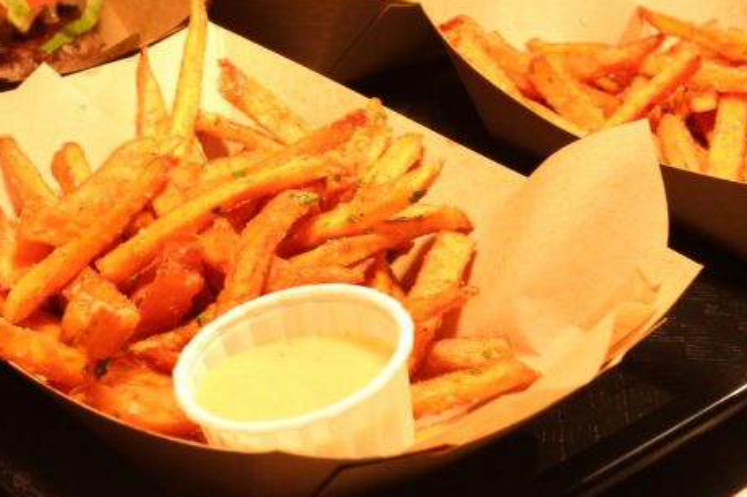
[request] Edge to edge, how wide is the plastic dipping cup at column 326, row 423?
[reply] It measures about 54 millimeters.
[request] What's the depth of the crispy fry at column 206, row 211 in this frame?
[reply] 526 millimeters or so.
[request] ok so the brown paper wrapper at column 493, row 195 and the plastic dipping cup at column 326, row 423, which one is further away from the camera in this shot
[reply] The brown paper wrapper.
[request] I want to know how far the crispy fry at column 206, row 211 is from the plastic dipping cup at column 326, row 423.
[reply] Close to 98 millimeters.
